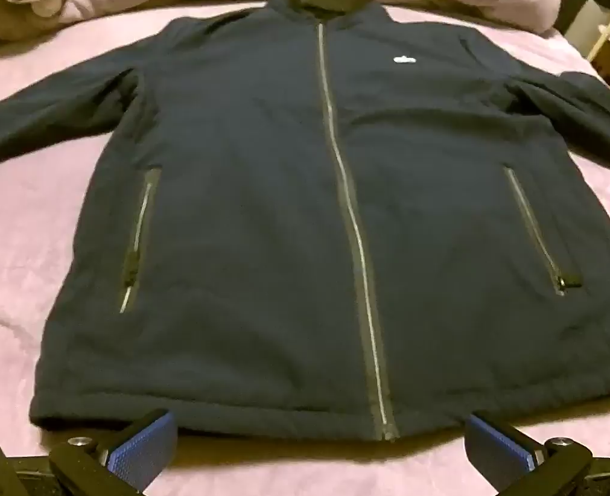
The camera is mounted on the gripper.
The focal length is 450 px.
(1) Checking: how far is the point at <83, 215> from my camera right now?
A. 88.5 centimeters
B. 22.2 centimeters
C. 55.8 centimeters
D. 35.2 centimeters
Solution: D
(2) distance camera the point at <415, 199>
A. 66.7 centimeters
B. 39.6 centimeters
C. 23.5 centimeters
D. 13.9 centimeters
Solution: B
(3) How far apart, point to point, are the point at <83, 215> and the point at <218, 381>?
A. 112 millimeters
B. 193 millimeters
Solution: B
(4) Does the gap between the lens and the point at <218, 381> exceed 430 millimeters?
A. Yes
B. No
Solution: B
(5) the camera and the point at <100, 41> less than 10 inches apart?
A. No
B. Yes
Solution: A
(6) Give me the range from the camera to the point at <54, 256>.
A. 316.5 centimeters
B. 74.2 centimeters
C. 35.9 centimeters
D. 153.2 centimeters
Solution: C
